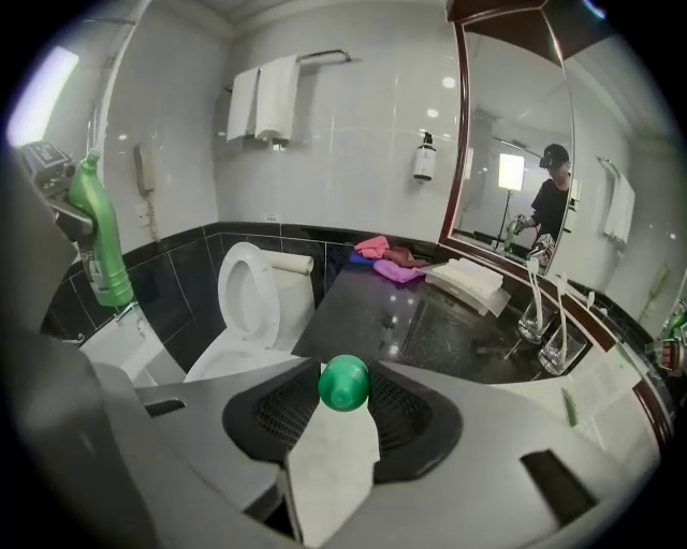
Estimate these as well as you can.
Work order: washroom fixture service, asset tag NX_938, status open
1. Compute the depth of the point at (345, 383) in camera coordinates. Report lengths in cm. Reply in plain English.
By my estimate, the point at (345, 383) is 9.4 cm from the camera.
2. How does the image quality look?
The room is brightly lit, but the picture is a bit soft, with strong fisheye distortion and dark corners.
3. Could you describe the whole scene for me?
This is a bathroom with pale wall tiles above a band of dark ones, an open white toilet, and a glossy dark counter with colorful cloths and clear glasses on it. White towels hang from a rail on the wall, and a mirror on the right reflects a person in dark clothes and a cap. A gripper fills the foreground with a green object between its jaws, and a green bottle is visible on the left.
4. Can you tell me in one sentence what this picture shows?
A wide, round view of a tiled bathroom with a toilet, a dark countertop and a mirror, seen from a gripper holding something green in its jaws.
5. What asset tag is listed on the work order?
NX_938
